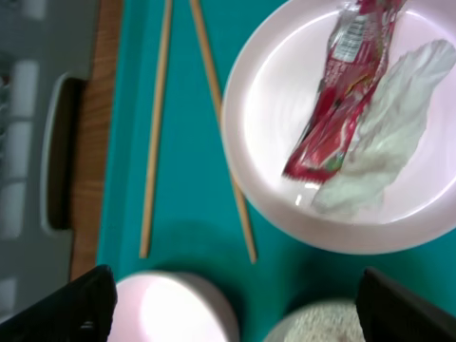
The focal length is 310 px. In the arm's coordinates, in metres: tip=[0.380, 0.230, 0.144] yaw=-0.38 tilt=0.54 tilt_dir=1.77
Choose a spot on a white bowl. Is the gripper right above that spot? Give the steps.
White bowl: at (173, 308)
Spot straight below the gripper: (293, 221)
Gap right in the image ~ -0.092 m
Gap up in the image ~ -0.071 m
Image right, in the arm's axes = (cos(yaw), sin(yaw)) = (cos(-0.38), sin(-0.38)) = (0.929, -0.371)
Image up, in the arm's axes = (-sin(yaw), cos(yaw)) = (0.371, 0.929)
Move = gap right * image right + gap up * image up = -0.092 * (0.929, -0.371) + (-0.071) * (0.371, 0.929) = (-0.112, -0.032) m
Goal = tip + move = (0.380, 0.230) + (-0.112, -0.032) = (0.268, 0.198) m
Length of the move = sqrt((-0.112)**2 + (-0.032)**2) = 0.116 m
Lined up (within 0.02 m)? 0.116 >= 0.02, so no
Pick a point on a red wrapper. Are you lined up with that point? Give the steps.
Red wrapper: at (361, 37)
Spot straight below the gripper: (293, 221)
Gap right in the image ~ 0.046 m
Gap up in the image ~ 0.126 m
Image right, in the arm's axes = (cos(yaw), sin(yaw)) = (cos(-0.38), sin(-0.38)) = (0.929, -0.371)
Image up, in the arm's axes = (-sin(yaw), cos(yaw)) = (0.371, 0.929)
Move = gap right * image right + gap up * image up = 0.046 * (0.929, -0.371) + 0.126 * (0.371, 0.929) = (0.089, 0.100) m
Goal = tip + move = (0.380, 0.230) + (0.089, 0.100) = (0.469, 0.330) m
Length of the move = sqrt(0.089**2 + 0.100**2) = 0.134 m
Lined up (within 0.02 m)? 0.134 >= 0.02, so no
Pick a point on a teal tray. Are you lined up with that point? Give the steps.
Teal tray: at (453, 270)
Spot straight below the gripper: (293, 221)
Gap right in the image ~ 0.102 m
Gap up in the image ~ -0.029 m
Image right, in the arm's axes = (cos(yaw), sin(yaw)) = (cos(-0.38), sin(-0.38)) = (0.929, -0.371)
Image up, in the arm's axes = (-sin(yaw), cos(yaw)) = (0.371, 0.929)
Move = gap right * image right + gap up * image up = 0.102 * (0.929, -0.371) + (-0.029) * (0.371, 0.929) = (0.084, -0.065) m
Goal = tip + move = (0.380, 0.230) + (0.084, -0.065) = (0.464, 0.165) m
Length of the move = sqrt(0.084**2 + (-0.065)**2) = 0.106 m
Lined up (within 0.02 m)? 0.106 >= 0.02, so no
